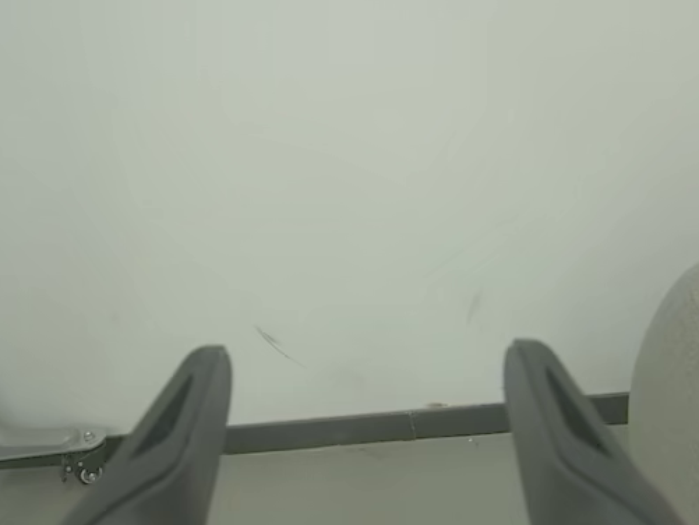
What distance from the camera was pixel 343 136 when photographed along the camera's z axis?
76.6 centimetres

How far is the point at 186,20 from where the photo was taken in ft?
2.42

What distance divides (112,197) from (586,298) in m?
0.57

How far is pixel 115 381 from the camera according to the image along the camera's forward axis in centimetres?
96.1

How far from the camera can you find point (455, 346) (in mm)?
856

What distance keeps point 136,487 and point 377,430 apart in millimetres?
865

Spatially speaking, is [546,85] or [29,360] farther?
[29,360]

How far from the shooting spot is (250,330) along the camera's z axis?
89.1 cm

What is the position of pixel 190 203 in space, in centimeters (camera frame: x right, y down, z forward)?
(-19.0, -6.9, 82.8)

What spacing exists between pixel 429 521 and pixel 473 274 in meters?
0.29

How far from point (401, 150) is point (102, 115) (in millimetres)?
341

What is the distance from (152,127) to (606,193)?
0.50 m

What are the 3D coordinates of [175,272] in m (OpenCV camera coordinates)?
(-0.222, 0.014, 0.873)

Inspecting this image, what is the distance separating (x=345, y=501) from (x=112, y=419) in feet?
1.24

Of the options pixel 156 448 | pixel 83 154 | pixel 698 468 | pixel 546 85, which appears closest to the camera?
pixel 156 448

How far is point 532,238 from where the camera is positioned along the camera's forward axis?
783 mm

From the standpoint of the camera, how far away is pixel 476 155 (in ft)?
2.48

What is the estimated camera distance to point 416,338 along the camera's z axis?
33.81 inches

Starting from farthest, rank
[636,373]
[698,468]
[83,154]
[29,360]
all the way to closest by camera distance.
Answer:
[29,360]
[83,154]
[636,373]
[698,468]

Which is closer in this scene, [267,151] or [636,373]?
[636,373]

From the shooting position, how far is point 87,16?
754 millimetres

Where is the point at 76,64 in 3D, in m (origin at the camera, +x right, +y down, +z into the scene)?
(-0.303, -0.217, 0.779)
